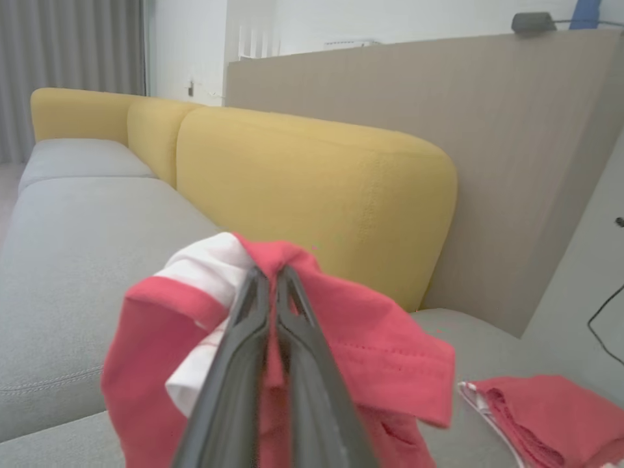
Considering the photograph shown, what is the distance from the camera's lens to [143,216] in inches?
34.80

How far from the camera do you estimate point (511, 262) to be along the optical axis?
0.708 m

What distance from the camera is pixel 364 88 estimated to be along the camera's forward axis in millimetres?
972

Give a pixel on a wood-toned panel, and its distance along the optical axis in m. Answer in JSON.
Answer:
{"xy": [439, 110], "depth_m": 0.805}

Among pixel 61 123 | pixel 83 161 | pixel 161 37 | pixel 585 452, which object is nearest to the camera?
pixel 585 452

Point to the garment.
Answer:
(375, 351)

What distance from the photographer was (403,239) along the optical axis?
2.173ft

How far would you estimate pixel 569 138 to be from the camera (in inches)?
24.60

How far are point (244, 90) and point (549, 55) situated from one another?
4.020ft

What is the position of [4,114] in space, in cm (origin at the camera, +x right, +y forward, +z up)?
(-261.7, 236.6, 104.5)

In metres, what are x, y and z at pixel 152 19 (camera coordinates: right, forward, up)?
(-1.342, 2.560, 1.827)

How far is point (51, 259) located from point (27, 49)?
300.5 cm

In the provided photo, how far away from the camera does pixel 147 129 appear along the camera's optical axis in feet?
5.610

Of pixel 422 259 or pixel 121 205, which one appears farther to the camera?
pixel 121 205

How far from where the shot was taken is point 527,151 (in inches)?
26.58

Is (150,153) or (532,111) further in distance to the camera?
(150,153)

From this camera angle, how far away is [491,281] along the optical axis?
2.427 ft

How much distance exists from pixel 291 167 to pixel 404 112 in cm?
35.9

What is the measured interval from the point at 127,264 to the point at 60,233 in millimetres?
257
